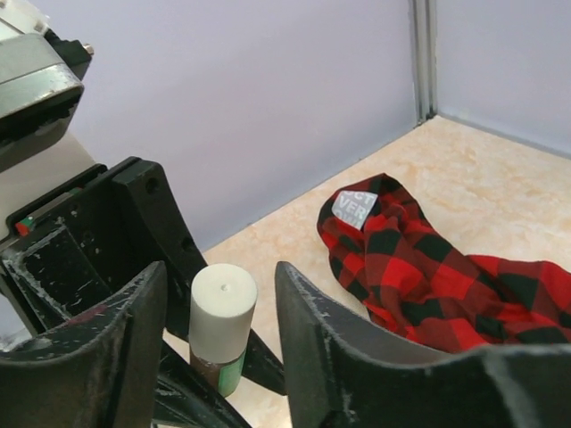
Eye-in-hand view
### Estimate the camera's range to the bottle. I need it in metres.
0.132 metres.

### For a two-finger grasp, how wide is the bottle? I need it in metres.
Probably around 0.021 metres.

